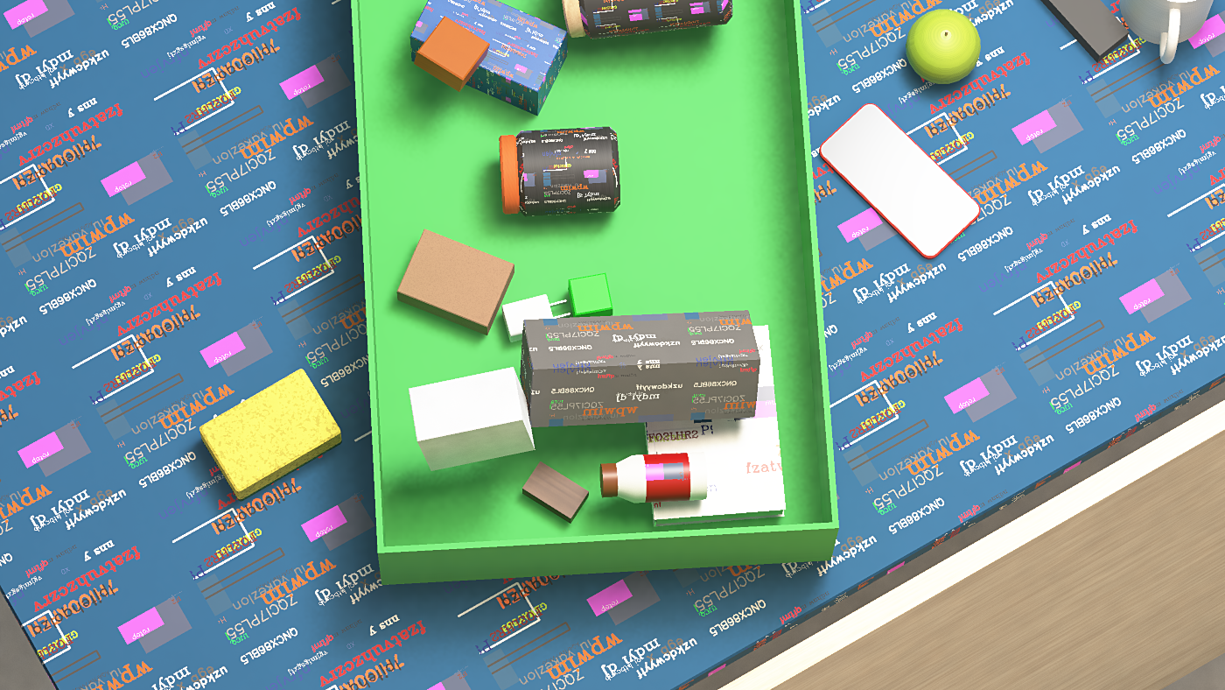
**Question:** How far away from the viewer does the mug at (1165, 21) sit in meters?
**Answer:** 4.49

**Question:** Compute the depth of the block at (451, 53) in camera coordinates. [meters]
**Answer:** 4.43

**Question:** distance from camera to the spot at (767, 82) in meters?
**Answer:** 4.53

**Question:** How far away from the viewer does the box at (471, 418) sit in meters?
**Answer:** 4.28

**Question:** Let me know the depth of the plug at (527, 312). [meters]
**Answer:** 4.44

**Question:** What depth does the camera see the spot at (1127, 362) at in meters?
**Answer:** 4.47

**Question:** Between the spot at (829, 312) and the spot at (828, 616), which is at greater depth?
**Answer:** spot at (828, 616)

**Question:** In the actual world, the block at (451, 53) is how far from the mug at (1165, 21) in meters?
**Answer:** 0.65

